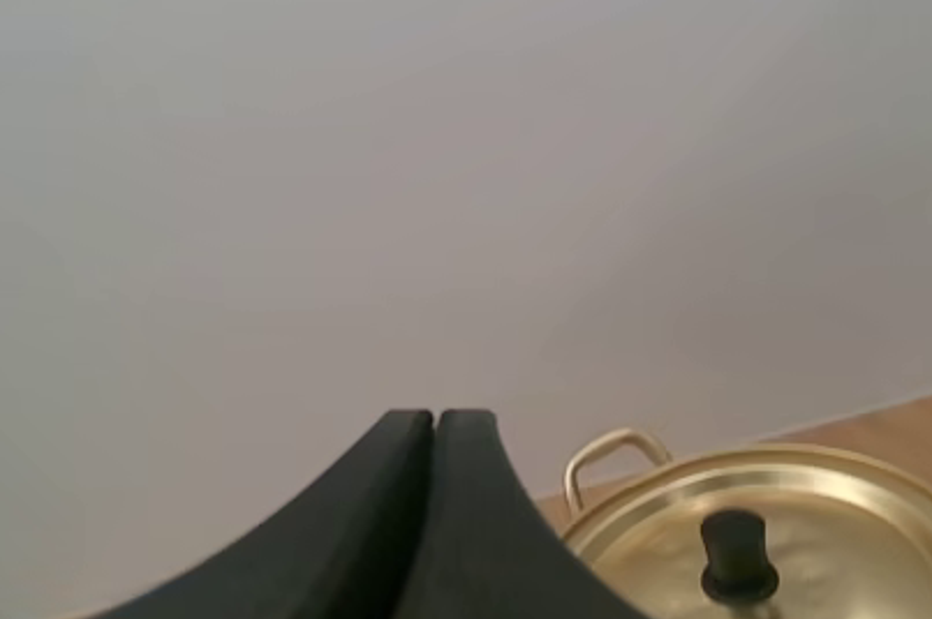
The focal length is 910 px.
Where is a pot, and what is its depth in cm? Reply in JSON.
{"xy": [819, 569], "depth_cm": 34.1}
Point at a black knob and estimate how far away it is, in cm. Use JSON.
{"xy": [741, 576], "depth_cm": 32.2}
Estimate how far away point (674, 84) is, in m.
0.478
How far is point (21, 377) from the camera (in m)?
0.496
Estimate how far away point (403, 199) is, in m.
0.484
